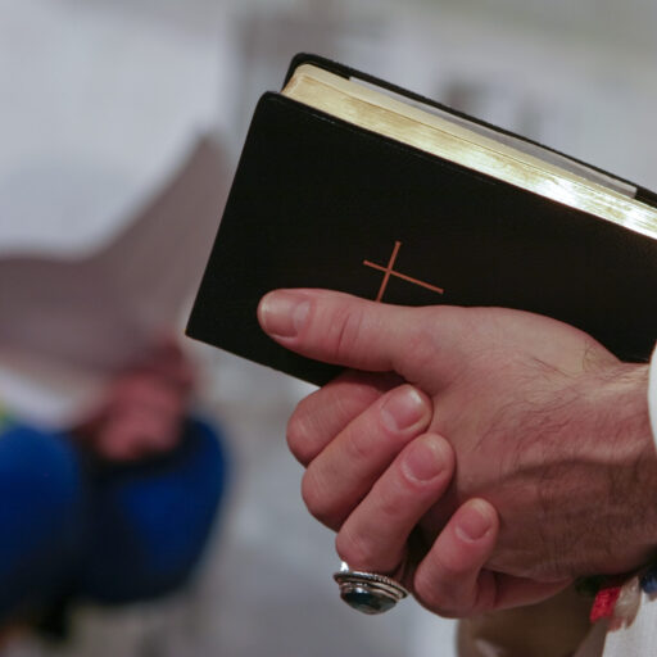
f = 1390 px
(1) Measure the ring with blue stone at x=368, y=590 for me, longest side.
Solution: about 0.027 m
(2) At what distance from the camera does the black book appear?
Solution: about 0.491 m
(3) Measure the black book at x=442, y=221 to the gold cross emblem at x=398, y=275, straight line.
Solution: about 0.029 m
